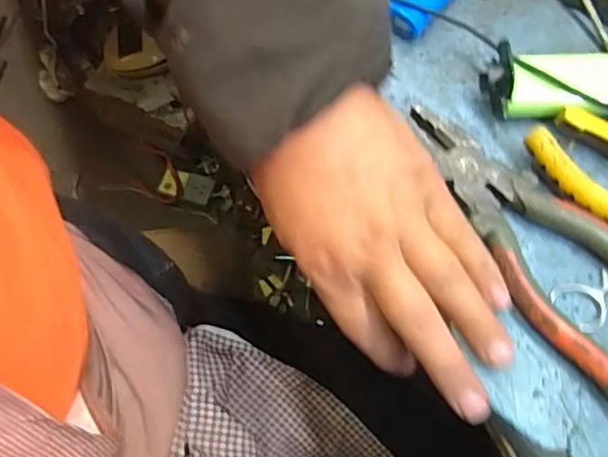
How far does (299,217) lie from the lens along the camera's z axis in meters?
0.30

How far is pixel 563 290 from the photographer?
30.5 centimetres

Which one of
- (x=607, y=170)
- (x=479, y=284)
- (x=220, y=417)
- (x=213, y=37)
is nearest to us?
(x=213, y=37)

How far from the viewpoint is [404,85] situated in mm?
359

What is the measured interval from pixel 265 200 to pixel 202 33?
8.6 cm

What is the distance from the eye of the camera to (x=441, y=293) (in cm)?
29.1

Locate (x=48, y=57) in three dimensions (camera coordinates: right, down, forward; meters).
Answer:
(-0.542, -0.364, 1.315)

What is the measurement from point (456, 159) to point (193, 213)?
3.077 ft

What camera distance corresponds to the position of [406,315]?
0.939ft

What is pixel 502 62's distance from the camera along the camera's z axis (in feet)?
1.09

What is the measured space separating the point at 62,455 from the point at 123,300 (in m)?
0.22

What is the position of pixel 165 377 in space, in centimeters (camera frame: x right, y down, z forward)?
(-8.4, 9.1, 37.4)

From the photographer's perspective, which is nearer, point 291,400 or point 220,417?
point 220,417

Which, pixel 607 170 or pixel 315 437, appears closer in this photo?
pixel 607 170

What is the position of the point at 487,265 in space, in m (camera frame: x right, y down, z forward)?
(0.094, 0.019, 0.302)

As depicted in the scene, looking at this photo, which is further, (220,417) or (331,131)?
(220,417)

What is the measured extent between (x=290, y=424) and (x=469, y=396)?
0.27 metres

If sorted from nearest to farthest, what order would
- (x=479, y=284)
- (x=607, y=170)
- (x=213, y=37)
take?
(x=213, y=37)
(x=479, y=284)
(x=607, y=170)

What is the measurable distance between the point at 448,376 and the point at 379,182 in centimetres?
9.9

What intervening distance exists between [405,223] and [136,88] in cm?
100.2

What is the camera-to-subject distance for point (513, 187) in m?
0.32

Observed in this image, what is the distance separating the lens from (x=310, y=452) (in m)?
0.53

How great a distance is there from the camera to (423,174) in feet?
0.98
